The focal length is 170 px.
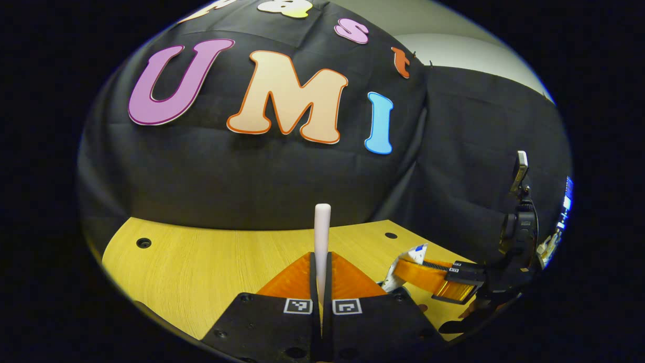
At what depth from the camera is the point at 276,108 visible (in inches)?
15.76

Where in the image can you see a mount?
[520,172]

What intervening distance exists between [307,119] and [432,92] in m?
0.79

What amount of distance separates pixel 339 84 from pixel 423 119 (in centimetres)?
55.8

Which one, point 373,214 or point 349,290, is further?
point 373,214

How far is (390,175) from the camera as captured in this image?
2.302 ft

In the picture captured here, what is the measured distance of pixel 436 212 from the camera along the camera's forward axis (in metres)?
0.71

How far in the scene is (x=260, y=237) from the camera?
1.538ft

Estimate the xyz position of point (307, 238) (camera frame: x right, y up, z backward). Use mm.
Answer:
(-49, -214, -523)

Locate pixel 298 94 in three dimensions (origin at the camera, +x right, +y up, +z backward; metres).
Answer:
(-0.068, 0.281, -0.416)

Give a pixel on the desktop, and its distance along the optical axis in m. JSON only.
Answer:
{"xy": [197, 263], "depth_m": 0.260}

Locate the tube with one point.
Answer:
(410,255)

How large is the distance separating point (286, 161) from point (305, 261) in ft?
1.28

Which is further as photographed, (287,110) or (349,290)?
(287,110)

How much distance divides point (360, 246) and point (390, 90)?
2.327 ft

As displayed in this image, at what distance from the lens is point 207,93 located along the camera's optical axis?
0.29 m

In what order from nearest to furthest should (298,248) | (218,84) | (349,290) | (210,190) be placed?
(349,290), (218,84), (210,190), (298,248)

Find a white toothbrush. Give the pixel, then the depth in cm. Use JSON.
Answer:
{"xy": [322, 229], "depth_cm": 12.5}

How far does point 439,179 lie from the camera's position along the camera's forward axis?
2.306 feet

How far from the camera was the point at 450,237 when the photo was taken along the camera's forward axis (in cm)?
62.2

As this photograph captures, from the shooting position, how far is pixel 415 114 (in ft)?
2.26
